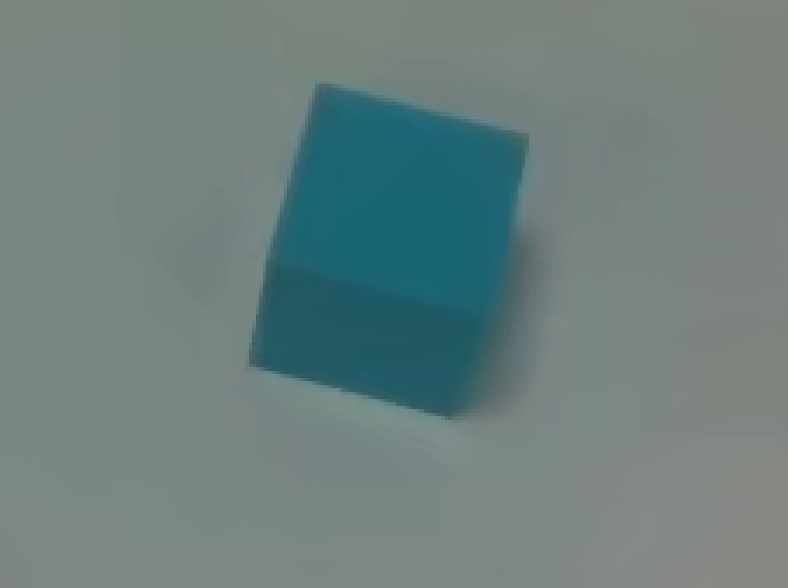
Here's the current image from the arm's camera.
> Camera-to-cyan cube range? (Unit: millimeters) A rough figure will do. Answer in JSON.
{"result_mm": 376}
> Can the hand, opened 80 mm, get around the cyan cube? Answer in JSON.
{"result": true}
